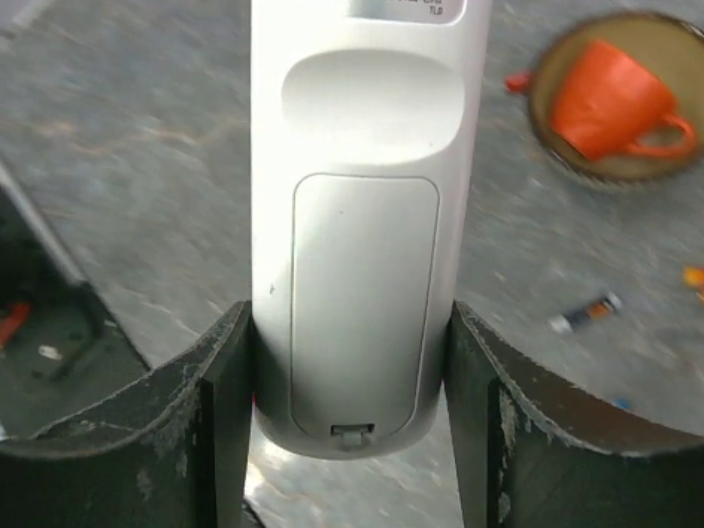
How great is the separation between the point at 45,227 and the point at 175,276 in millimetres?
138

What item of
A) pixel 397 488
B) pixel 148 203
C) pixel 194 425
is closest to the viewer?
pixel 194 425

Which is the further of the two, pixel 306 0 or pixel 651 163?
pixel 651 163

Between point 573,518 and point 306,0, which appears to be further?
point 306,0

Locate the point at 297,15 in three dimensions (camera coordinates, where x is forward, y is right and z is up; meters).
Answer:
(0.098, -0.009, 0.042)

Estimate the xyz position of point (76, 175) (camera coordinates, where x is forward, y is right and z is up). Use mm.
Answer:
(498, -236, 76)

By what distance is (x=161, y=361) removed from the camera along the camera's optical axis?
1.397ft

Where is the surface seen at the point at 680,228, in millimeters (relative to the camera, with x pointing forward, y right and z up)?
(356, 204, 22)

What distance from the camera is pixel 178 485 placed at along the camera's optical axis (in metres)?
0.075

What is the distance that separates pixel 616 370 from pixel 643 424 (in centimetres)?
29.7

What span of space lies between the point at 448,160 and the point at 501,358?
38 millimetres

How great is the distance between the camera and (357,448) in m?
0.131

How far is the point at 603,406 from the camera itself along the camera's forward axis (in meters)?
0.083

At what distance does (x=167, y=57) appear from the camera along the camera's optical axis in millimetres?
508

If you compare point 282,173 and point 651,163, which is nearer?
point 282,173

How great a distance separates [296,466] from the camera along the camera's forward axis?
380mm

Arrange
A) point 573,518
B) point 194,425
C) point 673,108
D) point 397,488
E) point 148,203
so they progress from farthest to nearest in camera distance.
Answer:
point 148,203
point 397,488
point 673,108
point 194,425
point 573,518

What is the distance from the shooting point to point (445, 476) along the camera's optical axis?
0.354m

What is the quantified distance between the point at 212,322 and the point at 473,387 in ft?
1.124

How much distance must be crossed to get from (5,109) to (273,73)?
55.3 cm

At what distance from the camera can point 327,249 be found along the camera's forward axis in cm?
11.4

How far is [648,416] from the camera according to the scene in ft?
1.093

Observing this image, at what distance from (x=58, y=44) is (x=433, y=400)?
1.864 ft
